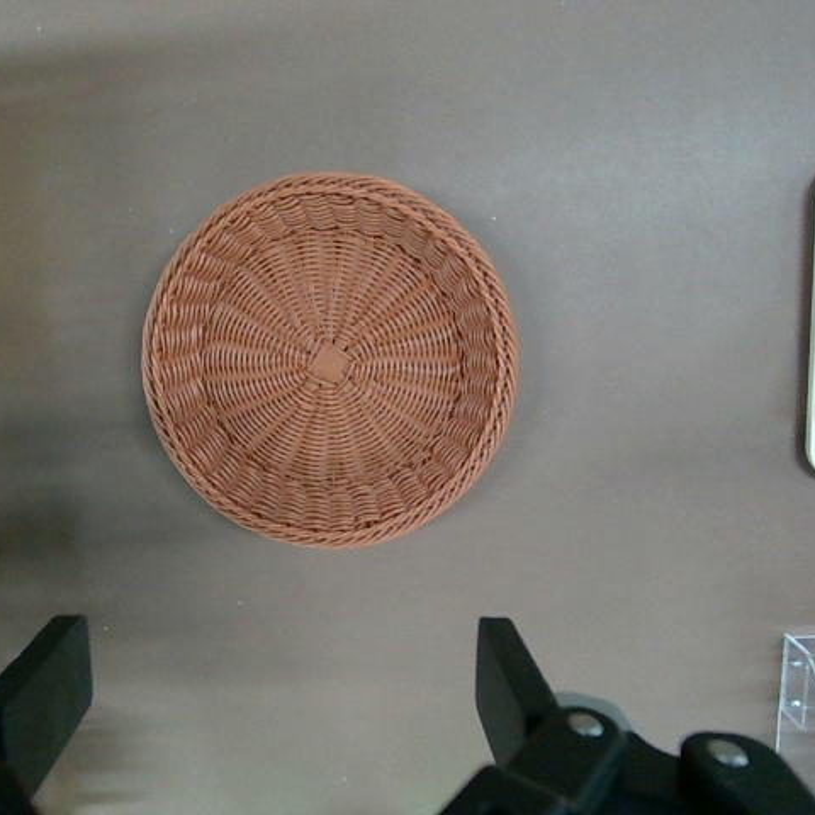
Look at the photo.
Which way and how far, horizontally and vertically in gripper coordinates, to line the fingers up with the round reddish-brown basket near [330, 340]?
Right by 0.3 in / up by 2.0 in.
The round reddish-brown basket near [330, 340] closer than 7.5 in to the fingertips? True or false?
False.
